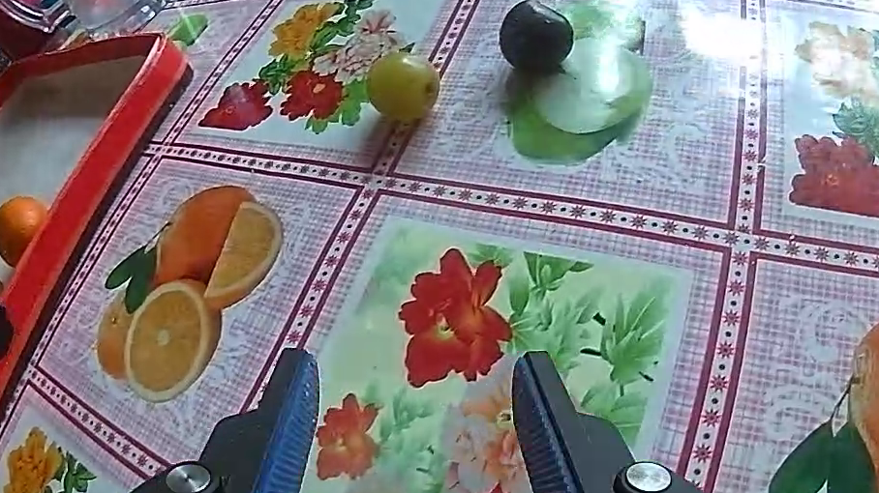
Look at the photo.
Question: To correct an aim that landed on the yellow-green fruit near <404, 86> when the dark plum-like fruit near <536, 36> was the target, which way in the image should it move, left or right?
Answer: right

Question: Rotate this picture by 180°. Which side is the yellow-green fruit near <404, 86> on relative to the dark plum-like fruit near <536, 36>, right or left?
Answer: right

